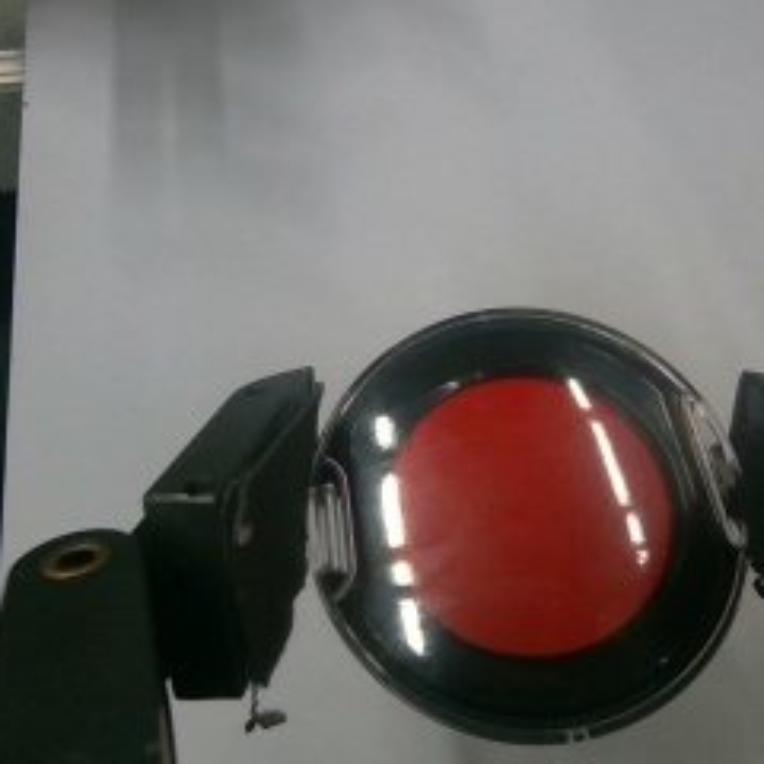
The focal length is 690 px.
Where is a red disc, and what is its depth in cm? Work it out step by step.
Location: (523, 498)
Edges: (386, 517), (670, 517)
Apparent size = 670 - 386 = 284 px
True size ≈ 3.2 cm
Distance from the camera = focal length · true size / apparent size = 690 · 3.2 / 284 = 7.8 cm
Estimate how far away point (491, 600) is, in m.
0.074
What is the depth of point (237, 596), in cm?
6.8
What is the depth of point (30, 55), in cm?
26.0
